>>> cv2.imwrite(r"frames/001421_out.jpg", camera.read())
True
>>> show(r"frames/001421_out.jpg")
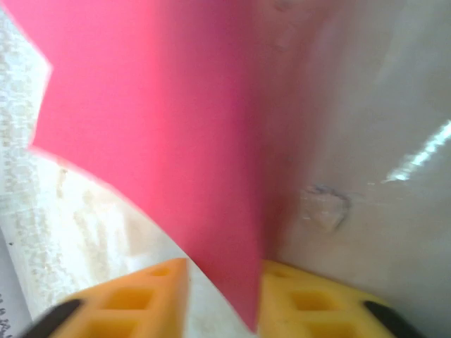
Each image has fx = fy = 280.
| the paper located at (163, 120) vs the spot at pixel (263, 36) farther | the paper located at (163, 120) |
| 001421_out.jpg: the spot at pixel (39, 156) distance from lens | 278 mm |
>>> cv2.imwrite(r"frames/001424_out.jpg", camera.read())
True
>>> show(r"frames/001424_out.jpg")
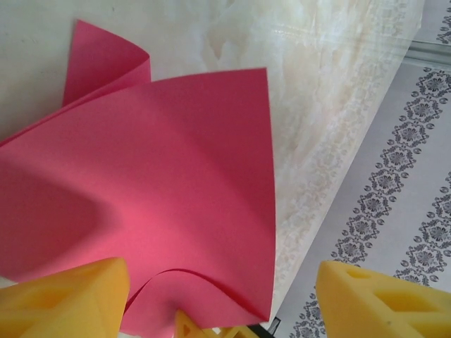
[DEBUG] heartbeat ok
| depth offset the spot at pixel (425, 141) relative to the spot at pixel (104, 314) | 533 mm |
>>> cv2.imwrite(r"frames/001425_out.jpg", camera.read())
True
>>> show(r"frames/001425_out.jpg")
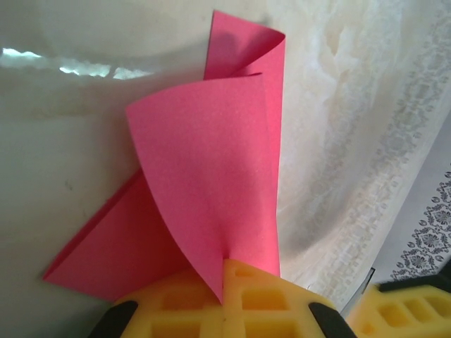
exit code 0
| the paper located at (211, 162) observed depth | 65 mm |
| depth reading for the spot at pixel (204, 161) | 63 mm |
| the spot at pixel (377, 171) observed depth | 234 mm |
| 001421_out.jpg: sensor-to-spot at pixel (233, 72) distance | 87 mm |
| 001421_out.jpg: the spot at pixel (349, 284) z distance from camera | 72 mm |
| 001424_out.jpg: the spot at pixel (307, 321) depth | 687 mm |
